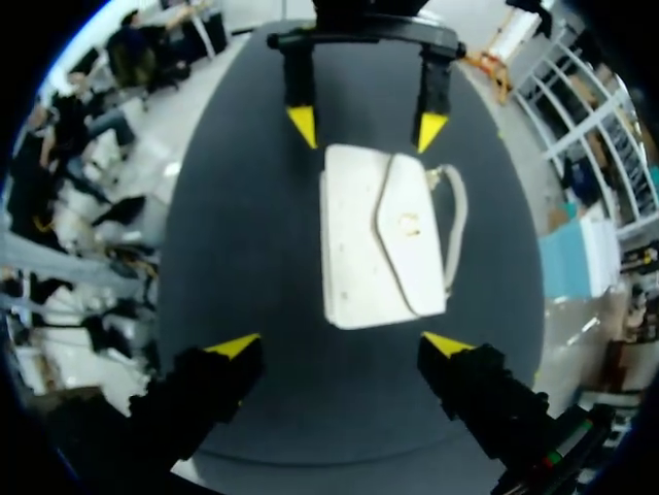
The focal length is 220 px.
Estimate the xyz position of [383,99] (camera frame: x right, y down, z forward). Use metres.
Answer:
(0.085, -0.306, 0.341)

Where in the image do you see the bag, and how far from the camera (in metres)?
(376,237), 0.221 metres

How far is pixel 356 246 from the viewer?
8.57 inches

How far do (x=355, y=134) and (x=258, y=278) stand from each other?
0.26 meters

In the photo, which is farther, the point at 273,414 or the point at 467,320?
the point at 467,320

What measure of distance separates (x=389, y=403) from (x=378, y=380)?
0.04m

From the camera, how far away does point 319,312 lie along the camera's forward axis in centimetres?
25.4

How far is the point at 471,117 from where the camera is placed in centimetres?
37.5

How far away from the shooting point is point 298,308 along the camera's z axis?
0.828ft

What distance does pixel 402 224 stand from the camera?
0.23 m

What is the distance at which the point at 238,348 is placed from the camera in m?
0.08

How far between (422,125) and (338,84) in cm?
31.7

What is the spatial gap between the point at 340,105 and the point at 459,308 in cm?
38.7

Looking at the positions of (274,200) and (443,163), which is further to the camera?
(443,163)

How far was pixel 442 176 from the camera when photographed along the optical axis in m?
0.32

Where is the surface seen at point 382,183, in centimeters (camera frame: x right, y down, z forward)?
(4.8, -8.4, 23.7)

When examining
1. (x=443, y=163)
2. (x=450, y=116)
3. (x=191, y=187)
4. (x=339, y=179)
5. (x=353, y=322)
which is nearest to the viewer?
(x=353, y=322)

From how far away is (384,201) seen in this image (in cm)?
22.7
